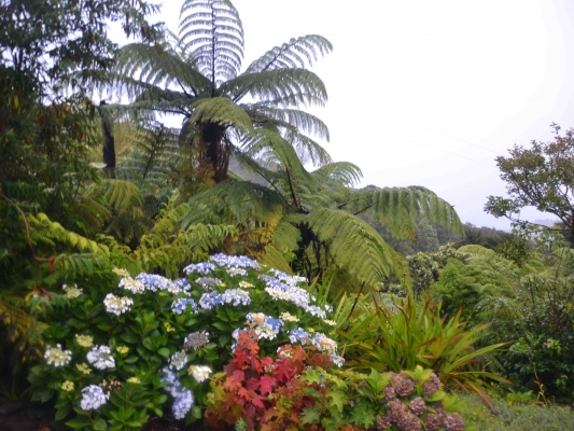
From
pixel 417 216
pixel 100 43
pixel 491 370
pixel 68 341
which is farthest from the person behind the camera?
pixel 417 216

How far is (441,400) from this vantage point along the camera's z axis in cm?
224

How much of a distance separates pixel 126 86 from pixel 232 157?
1410 millimetres

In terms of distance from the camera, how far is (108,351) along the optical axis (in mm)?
2010

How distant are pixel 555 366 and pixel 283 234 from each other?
7.09 ft

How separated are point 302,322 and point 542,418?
132cm

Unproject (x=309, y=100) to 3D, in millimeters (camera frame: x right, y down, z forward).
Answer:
(252, -1280, 5502)

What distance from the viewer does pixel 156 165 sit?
5.68m

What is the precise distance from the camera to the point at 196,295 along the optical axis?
8.03ft

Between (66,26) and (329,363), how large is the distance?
1.96 metres

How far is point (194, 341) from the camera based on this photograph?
7.25ft

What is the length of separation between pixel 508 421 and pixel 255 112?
3.97 m

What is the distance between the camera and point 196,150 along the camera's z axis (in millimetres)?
5097

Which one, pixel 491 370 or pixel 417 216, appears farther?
pixel 417 216

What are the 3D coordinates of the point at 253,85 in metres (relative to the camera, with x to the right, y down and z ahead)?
(-0.36, -1.40, 5.29)

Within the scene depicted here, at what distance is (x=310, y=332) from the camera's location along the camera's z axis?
247cm

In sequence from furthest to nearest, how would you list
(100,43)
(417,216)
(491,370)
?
1. (417,216)
2. (491,370)
3. (100,43)

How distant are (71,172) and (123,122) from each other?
2.81 m

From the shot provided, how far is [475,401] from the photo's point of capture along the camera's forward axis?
8.95 feet

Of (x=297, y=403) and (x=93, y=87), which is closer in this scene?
(x=297, y=403)

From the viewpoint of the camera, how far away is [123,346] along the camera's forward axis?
211 cm

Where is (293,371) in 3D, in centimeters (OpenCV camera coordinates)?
(3, 69, 218)

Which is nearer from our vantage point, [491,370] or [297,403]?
[297,403]
